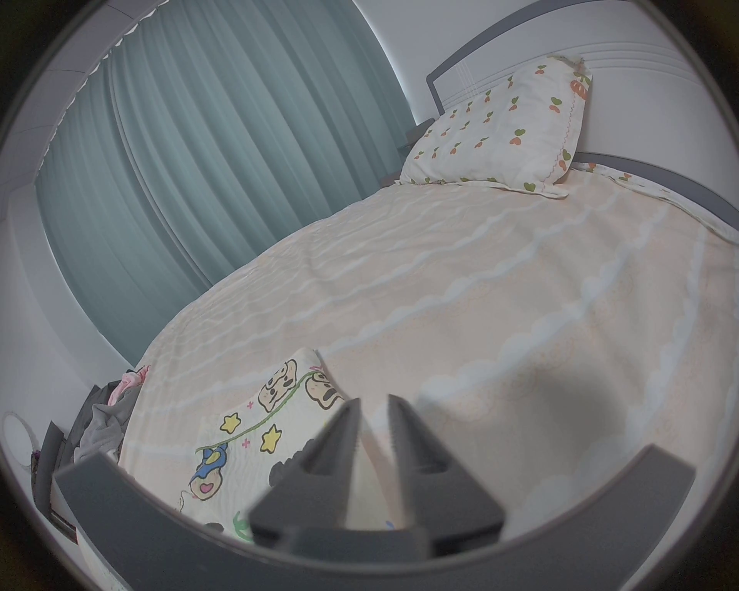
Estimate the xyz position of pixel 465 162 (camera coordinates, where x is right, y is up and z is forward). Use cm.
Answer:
(23.5, 32.2, 39.9)

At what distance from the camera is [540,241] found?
158 millimetres

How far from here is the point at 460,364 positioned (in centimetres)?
11.3

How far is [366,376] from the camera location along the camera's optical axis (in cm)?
13.6

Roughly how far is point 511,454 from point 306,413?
0.12 meters

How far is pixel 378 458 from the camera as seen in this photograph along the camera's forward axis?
0.292 ft

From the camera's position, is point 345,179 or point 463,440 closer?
point 463,440

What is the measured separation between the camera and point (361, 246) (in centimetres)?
35.5

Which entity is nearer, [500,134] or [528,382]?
[528,382]

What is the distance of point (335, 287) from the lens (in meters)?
0.27

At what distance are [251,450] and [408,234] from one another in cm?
32.2

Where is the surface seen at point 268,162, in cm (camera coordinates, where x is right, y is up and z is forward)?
(-57.7, 76.7, 94.5)

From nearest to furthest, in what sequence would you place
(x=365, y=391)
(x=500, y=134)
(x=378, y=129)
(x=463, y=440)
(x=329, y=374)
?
1. (x=463, y=440)
2. (x=365, y=391)
3. (x=329, y=374)
4. (x=500, y=134)
5. (x=378, y=129)

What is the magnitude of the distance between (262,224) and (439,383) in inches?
51.37

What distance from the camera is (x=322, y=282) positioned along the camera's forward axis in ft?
0.98

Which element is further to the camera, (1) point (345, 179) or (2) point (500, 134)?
(1) point (345, 179)

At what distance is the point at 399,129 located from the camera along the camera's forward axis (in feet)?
3.40

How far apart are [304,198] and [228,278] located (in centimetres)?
63.7

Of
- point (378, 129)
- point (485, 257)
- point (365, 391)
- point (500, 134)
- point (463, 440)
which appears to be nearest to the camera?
point (463, 440)

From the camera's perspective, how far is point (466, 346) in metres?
0.12

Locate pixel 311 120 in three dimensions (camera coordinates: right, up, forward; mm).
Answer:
(-327, 1004, 884)

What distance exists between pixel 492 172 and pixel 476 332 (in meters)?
0.39

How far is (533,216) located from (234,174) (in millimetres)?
1368
